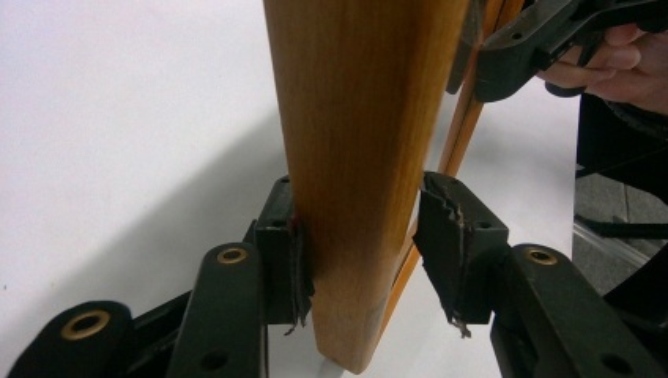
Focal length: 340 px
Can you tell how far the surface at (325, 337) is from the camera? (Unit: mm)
It's roughly 121 millimeters from the lens.

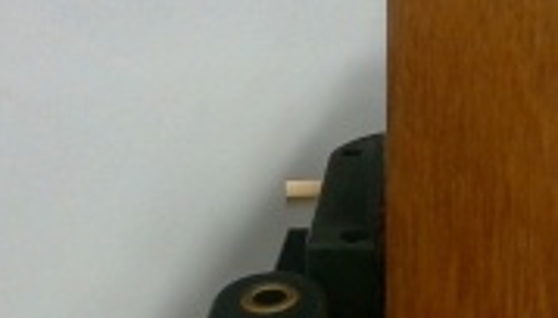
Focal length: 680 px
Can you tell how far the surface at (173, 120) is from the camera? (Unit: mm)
It's roughly 297 millimeters from the lens.

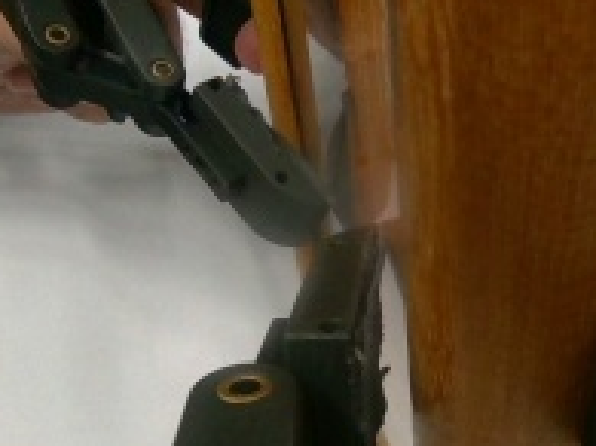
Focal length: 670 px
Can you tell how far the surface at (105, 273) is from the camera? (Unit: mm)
It's roughly 269 millimeters from the lens.

